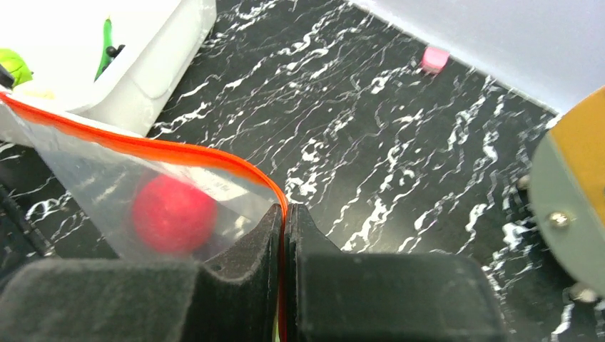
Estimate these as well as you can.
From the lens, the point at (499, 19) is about 54.0 cm away.
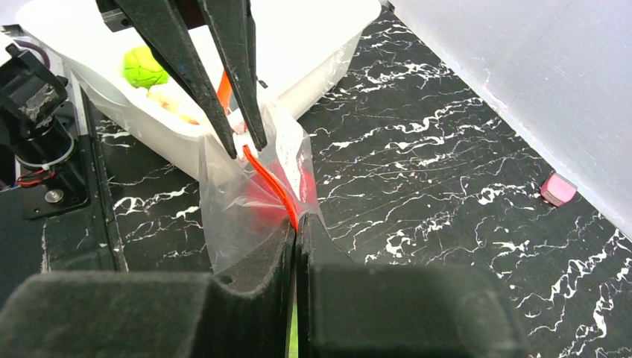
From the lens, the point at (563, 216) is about 52.5 cm away.
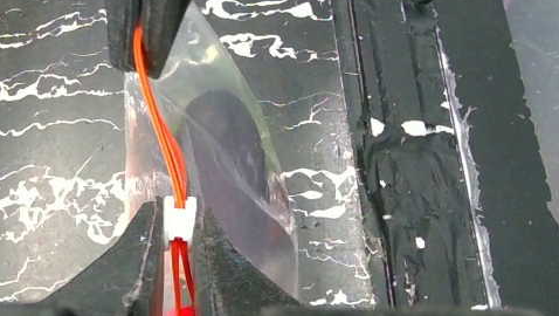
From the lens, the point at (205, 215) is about 13.3 cm away.
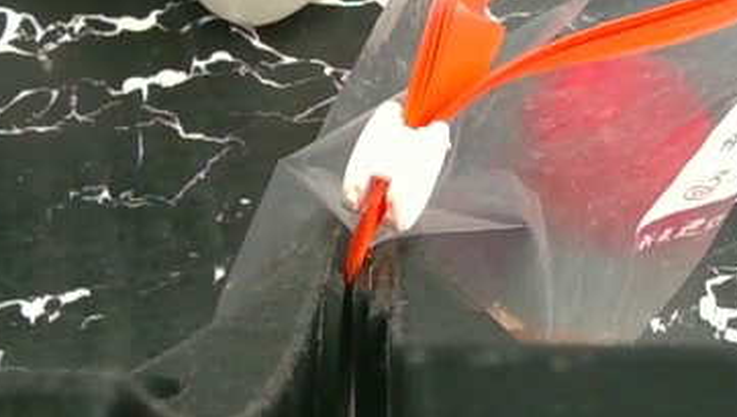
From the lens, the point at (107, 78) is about 40.5 cm away.
